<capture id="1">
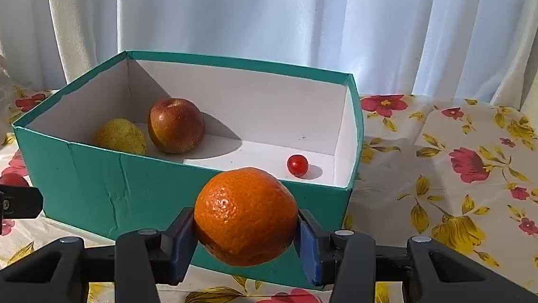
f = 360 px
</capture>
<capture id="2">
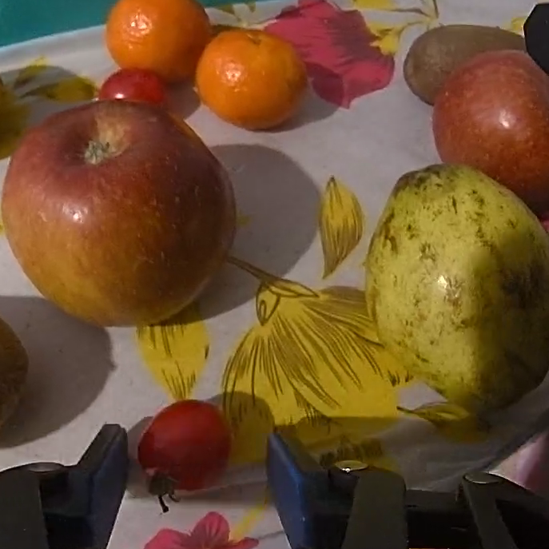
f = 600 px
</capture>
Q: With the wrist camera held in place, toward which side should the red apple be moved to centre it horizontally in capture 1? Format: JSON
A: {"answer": "right"}
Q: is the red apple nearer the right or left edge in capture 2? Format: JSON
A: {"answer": "left"}
